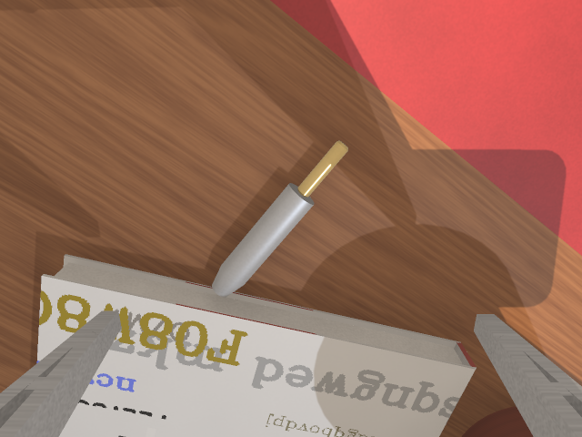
- What two moves in the plane perpendicular to the gripper's axis would put the TCP in line with the plug @ column 274, row 227, in mm? No need to be exact. Answer in JSON. Count left and up as positive.
- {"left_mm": 6, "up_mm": 19}
- Pixel column 139, row 161 is on the left or the right of the end effector? Answer in JSON.
- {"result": "left"}
- How far do you have to raise or lower the gripper, in its own frame, to point straight at pixel column 13, row 227, in mm? No need to be exact. Answer in JSON. Count up as positive.
- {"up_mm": 16}
- how far is pixel column 49, row 251 off the gripper centerline, left or right, in mm? No need to be exact. Answer in JSON. Use signs: + is left.
- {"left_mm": 76}
- How much lateral travel brings the tool tip in line with pixel column 13, row 227, in mm? No need to be exact. Answer in JSON. Positive means left.
- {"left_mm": 85}
- Depth estimate for pixel column 13, row 227, please. (in mm) No need to be exact. Answer in JSON.
- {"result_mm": 123}
- how far ahead of the gripper tips is the plug @ column 274, row 227 along its axis
(in mm) No need to be exact. Answer in JSON.
- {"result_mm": 17}
- Tell me whether the jaws would still fall short of pixel column 49, row 251 once pushed 40 mm along their axis. Answer in JSON.
- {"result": false}
